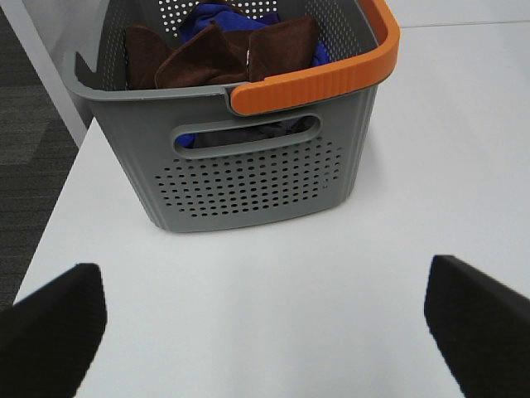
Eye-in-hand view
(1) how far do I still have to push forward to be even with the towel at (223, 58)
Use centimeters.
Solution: 40.4
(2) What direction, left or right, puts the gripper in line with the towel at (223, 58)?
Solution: left
